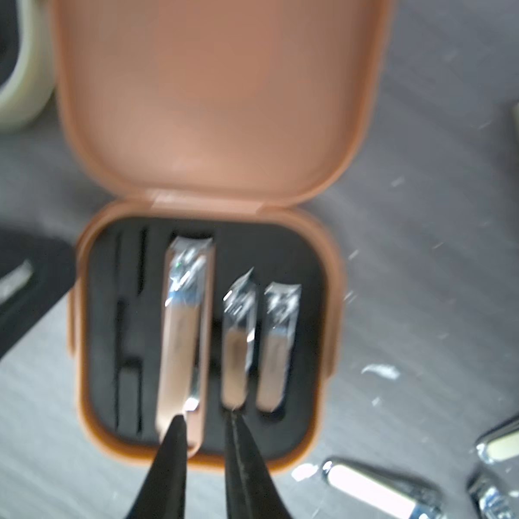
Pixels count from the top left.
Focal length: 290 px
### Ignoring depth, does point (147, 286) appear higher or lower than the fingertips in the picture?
In the picture, point (147, 286) appears higher than the fingertips.

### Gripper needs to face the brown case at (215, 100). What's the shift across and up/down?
You'd go 2 millimeters left and 89 millimeters up.

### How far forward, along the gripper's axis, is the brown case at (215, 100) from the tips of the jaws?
Around 48 millimeters forward.

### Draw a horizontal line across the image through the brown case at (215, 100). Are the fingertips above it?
No.

